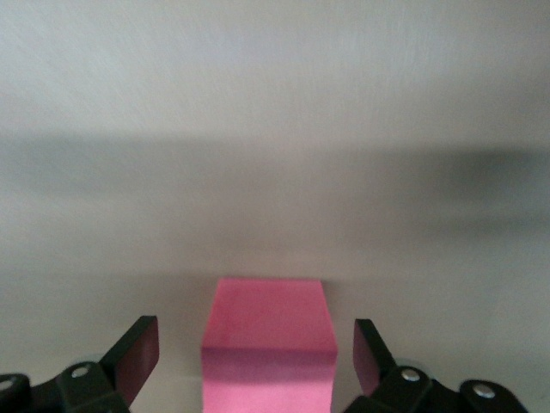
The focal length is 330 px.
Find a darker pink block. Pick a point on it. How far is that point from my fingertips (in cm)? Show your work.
Where the fingertips would meet: at (256, 336), depth ≈ 16.4 cm
Darker pink block: at (267, 345), depth ≈ 14.3 cm
Forward = object depth - fingertip depth = 14.3 - 16.4 = -2.1 cm
Right of the fingertips ≈ 0.6 cm
Down from the fingertips ≈ -0.4 cm
Total distance = sqrt(forward^2 + right^2 + down^2) = sqrt((-2.1)^2 + 0.6^2 + (-0.4)^2) = 2.2 cm
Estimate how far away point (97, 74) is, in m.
0.16
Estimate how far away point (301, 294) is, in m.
0.18
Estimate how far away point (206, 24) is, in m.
0.16
